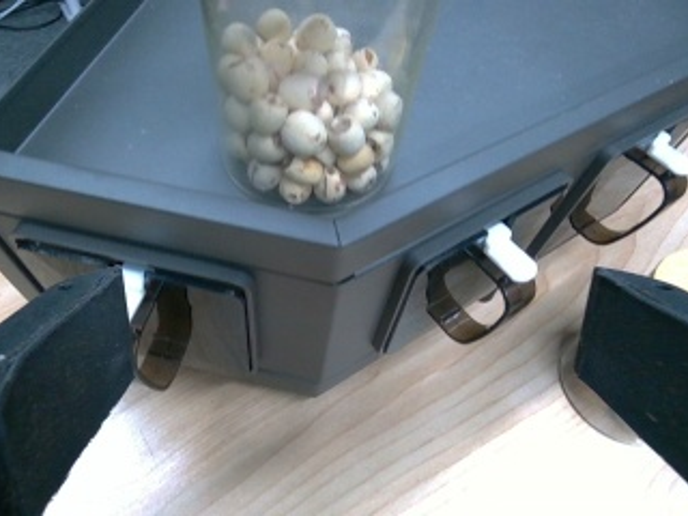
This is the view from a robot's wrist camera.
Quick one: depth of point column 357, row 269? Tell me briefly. Along the camera's viewing axis, point column 357, row 269 is 14.0 centimeters out.
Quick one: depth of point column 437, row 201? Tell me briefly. Along the camera's viewing axis, point column 437, row 201 is 14.0 centimeters out.
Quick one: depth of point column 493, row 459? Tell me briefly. Along the camera's viewing axis, point column 493, row 459 is 23.6 centimeters out.
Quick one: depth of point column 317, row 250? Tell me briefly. Along the camera's viewing axis, point column 317, row 250 is 12.7 centimeters out.
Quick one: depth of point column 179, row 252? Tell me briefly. Along the camera's viewing axis, point column 179, row 252 is 13.9 centimeters out.
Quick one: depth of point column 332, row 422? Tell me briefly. Along the camera's viewing axis, point column 332, row 422 is 23.4 centimeters out.
